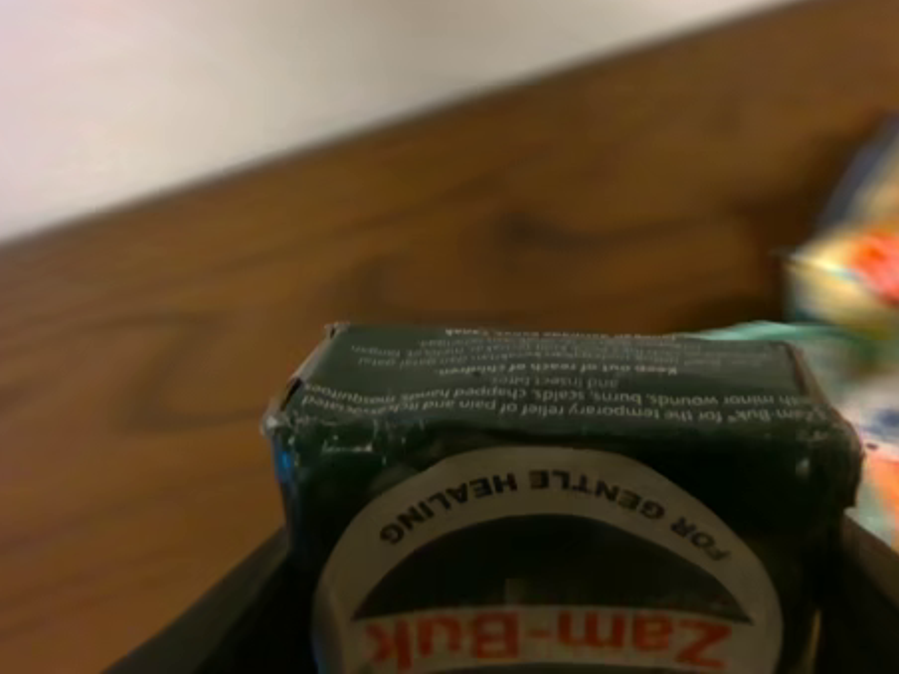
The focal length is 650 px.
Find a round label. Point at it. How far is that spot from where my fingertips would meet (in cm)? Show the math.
Where the fingertips would meet: at (534, 550), depth: about 9.5 cm
Round label: at (534, 557), depth: about 6.6 cm
Ahead = object depth - fingertip depth = 6.6 - 9.5 = -2.9 cm
Right of the fingertips: about 0.0 cm
Down from the fingertips: about -1.0 cm
Distance = sqrt(ahead^2 + right^2 + down^2) = sqrt((-2.9)^2 + 0.0^2 + (-1.0)^2) = 3.1 cm
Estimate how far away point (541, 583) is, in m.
0.07
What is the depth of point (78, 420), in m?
0.25
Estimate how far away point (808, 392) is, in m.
0.07
